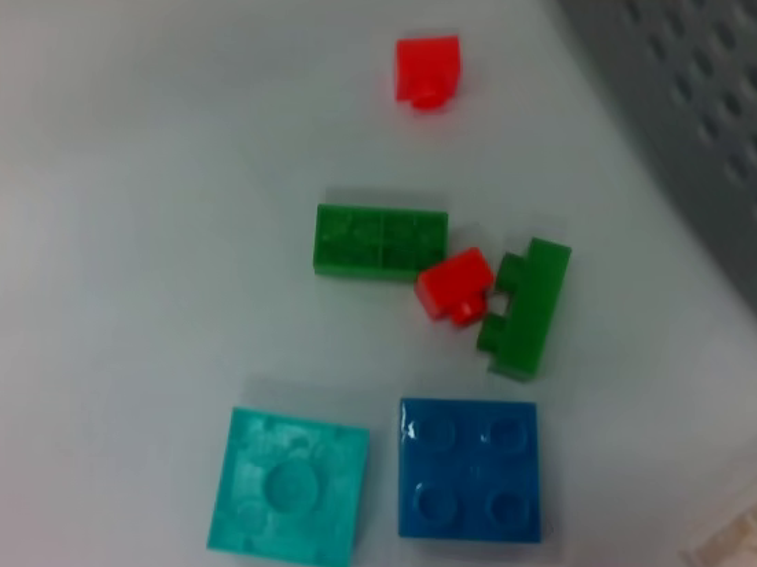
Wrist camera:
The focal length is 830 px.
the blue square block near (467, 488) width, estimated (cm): 3.1
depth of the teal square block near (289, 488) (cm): 18.5
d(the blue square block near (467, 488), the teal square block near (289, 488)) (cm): 4.0
